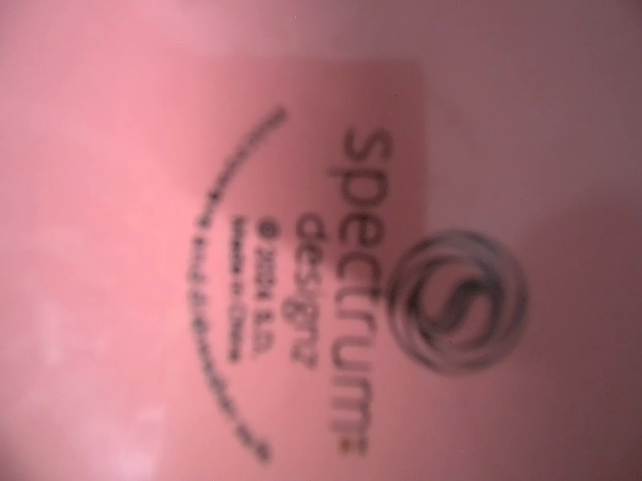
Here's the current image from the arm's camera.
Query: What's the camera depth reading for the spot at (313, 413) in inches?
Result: about 1.0 inches
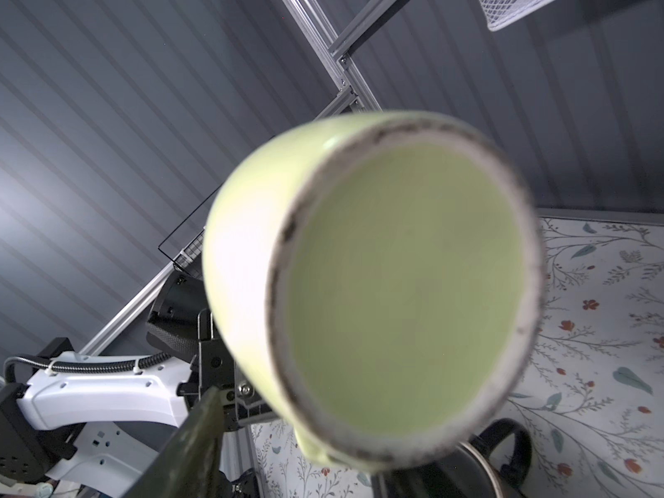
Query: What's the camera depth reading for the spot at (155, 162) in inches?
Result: about 22.0 inches
